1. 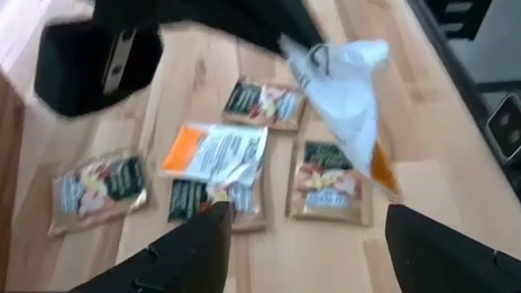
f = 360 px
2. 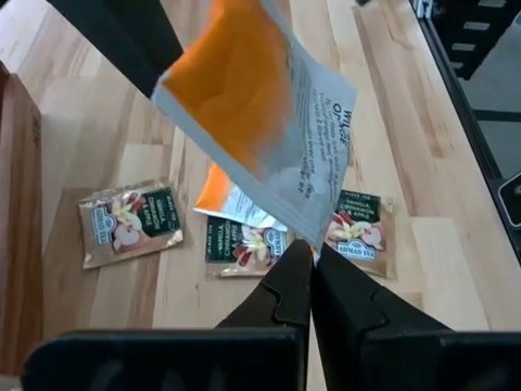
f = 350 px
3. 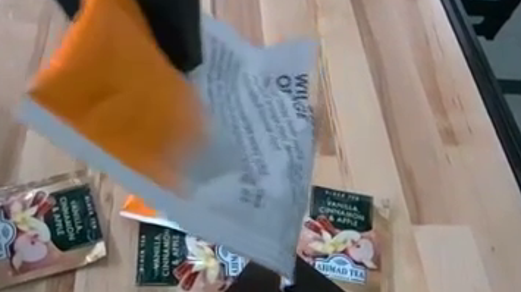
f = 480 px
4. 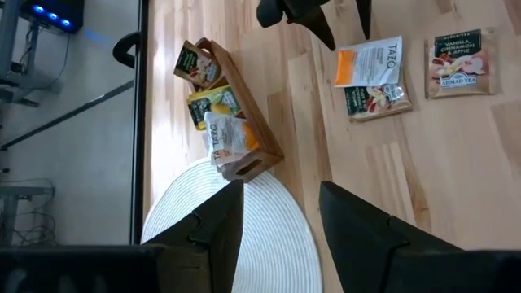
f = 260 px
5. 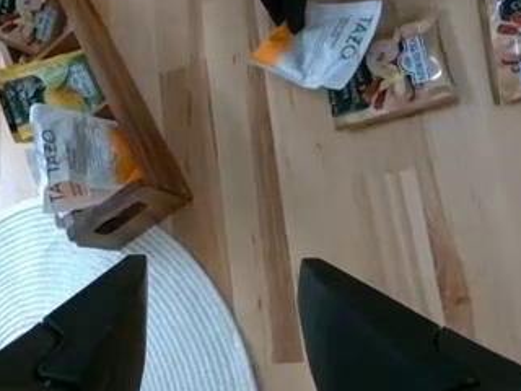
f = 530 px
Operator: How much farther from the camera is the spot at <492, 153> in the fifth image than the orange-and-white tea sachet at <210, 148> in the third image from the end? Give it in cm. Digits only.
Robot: 25.6
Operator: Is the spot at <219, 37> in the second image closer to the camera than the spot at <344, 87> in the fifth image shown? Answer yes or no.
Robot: Yes
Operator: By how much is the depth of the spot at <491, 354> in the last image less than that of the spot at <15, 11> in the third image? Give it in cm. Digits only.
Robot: 32.2
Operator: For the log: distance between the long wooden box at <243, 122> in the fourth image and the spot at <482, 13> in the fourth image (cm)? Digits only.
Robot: 31.7
